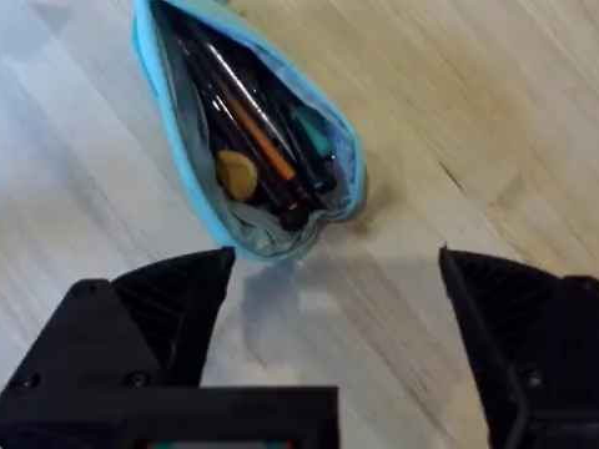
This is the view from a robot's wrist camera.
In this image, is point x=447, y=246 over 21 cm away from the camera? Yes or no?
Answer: yes
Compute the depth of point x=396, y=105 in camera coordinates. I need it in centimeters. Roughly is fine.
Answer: 37
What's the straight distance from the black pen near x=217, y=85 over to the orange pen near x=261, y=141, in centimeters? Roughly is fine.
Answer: 5
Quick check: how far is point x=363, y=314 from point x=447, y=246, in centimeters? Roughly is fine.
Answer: 9
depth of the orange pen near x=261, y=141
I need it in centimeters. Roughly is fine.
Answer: 33
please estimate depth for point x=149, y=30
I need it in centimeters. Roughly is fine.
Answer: 28
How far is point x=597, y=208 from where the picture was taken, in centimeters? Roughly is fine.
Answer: 35
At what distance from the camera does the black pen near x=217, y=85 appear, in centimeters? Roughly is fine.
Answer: 34
